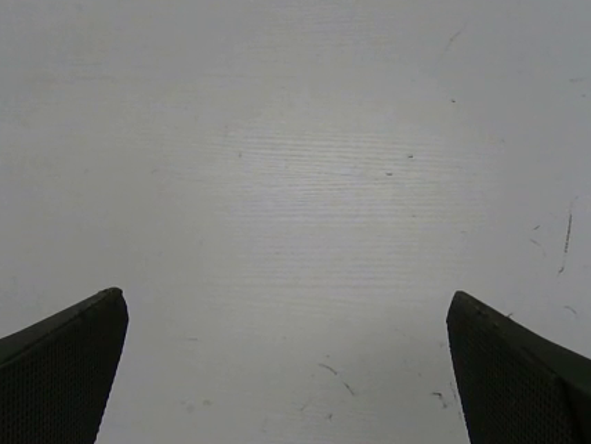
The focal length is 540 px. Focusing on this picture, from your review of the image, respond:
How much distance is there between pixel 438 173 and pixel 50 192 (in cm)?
34.2

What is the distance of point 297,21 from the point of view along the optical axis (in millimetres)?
476

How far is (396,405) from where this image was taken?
40.6cm

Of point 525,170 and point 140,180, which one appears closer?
point 525,170

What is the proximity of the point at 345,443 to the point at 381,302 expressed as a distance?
11.2cm

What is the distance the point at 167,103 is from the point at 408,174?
22.1 cm

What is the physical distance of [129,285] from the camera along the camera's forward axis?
0.464 m

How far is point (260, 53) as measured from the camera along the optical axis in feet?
1.567

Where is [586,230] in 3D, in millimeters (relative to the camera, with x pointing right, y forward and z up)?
(220, 402, -6)

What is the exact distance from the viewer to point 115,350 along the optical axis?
0.141m

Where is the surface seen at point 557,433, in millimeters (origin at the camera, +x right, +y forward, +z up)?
(41, 83, -33)

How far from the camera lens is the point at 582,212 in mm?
405

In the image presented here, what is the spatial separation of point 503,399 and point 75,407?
90 mm

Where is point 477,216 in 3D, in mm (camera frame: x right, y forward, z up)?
(142, 419, 4)

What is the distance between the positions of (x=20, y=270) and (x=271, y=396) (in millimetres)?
254

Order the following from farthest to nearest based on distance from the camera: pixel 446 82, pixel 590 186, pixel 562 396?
1. pixel 446 82
2. pixel 590 186
3. pixel 562 396

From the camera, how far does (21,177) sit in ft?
1.650

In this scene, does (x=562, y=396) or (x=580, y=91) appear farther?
(x=580, y=91)

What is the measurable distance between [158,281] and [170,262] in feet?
0.064

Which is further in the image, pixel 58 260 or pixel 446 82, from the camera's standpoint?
pixel 58 260

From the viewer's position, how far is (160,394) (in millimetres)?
442

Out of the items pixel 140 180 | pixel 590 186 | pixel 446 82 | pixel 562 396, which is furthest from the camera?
pixel 140 180

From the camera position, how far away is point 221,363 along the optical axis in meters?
0.437
